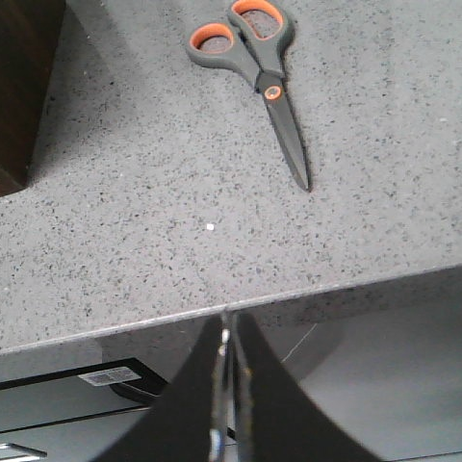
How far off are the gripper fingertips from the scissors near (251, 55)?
Roughly 27.2 cm.

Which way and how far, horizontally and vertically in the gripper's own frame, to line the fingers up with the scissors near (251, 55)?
2.0 cm right, 6.3 cm up.

